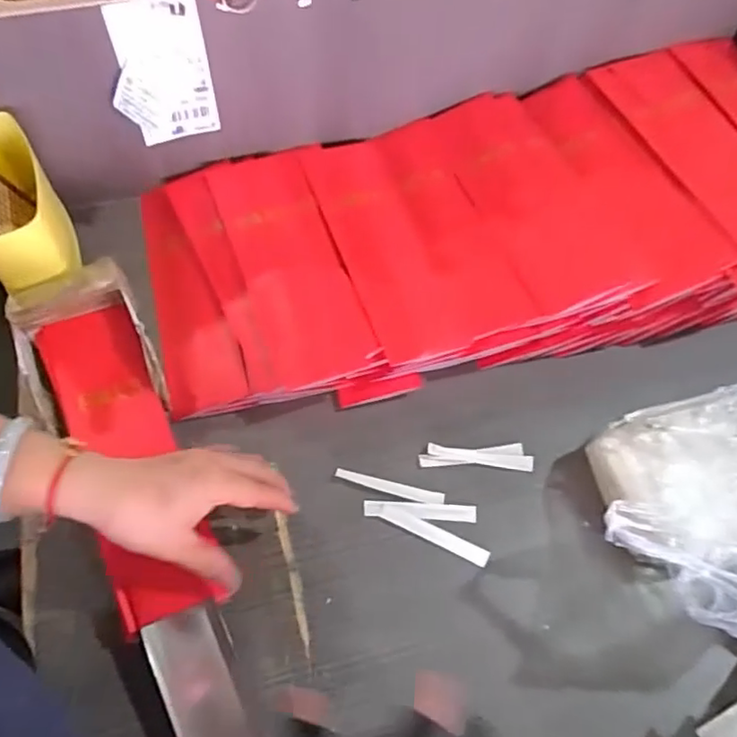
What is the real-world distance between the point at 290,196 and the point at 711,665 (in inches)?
21.45

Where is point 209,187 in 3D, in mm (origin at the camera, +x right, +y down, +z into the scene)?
(-164, -184, 608)

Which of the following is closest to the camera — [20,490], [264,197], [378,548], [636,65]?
[20,490]

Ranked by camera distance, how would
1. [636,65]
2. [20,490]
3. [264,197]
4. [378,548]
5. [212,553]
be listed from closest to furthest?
[20,490]
[212,553]
[378,548]
[264,197]
[636,65]

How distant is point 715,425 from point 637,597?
0.487 feet

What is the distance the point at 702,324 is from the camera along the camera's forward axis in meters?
0.594

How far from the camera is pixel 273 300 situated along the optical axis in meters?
0.544

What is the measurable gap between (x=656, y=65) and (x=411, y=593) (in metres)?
0.606

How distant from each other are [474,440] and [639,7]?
18.56 inches

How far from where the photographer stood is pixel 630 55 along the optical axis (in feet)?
2.217

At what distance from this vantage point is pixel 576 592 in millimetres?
470

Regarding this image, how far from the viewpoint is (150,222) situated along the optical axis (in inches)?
24.35

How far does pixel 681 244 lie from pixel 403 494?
13.03 inches

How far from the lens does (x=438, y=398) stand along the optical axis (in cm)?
55.0

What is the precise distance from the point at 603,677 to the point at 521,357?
0.272 meters

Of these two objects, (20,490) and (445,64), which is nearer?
(20,490)

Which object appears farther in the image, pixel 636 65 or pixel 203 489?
pixel 636 65

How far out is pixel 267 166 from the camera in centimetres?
63.6

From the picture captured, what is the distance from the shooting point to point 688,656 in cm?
45.2

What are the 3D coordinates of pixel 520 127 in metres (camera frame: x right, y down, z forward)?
(0.156, -0.248, 0.642)

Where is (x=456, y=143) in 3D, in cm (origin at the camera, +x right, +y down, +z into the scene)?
(9.0, -23.1, 63.6)

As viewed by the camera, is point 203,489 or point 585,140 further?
point 585,140

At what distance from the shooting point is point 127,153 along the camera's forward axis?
0.589 m
